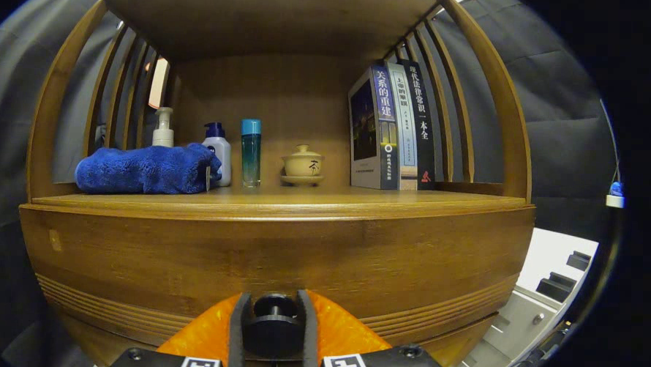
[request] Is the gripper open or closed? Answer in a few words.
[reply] It looks open.
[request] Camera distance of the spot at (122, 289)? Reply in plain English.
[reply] Its depth is about 112 millimetres.
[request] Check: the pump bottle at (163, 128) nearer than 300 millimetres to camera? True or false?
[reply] False.
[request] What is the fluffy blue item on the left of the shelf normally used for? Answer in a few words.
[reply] Drying or wiping things
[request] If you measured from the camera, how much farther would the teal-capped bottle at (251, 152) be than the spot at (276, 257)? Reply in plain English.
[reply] It's 303 millimetres deeper.
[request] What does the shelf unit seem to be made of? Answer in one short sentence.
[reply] It seems to be made of wood.
